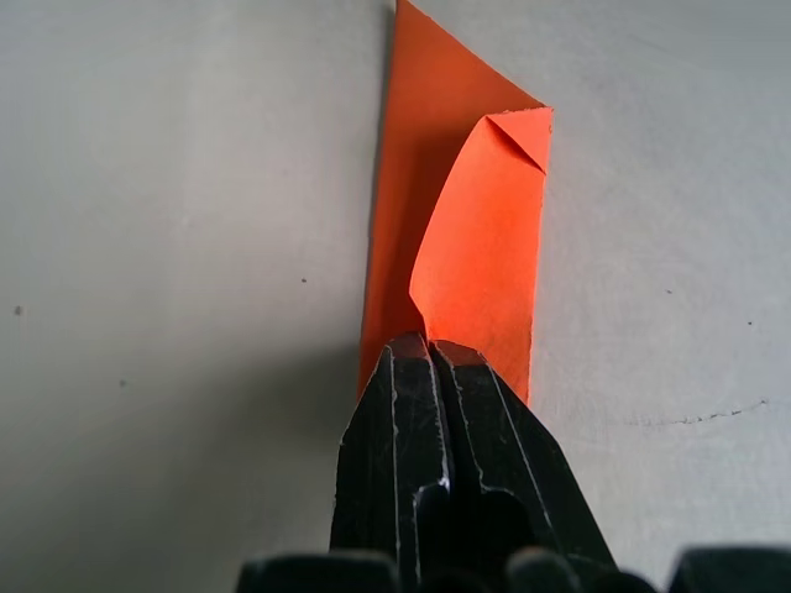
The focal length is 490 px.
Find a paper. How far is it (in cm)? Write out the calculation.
Location: (465, 147)
Endpoints: (377, 195), (539, 210)
Apparent size = √((539 − 377)² + (210 − 195)²) = 163 px
Real size ≈ 4.1 cm
Depth = focal length × real size ÷ apparent size = 490 × 4.1 ÷ 163 = 12.3 cm
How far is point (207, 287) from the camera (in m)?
0.099
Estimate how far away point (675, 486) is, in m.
0.104
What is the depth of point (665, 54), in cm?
17.5
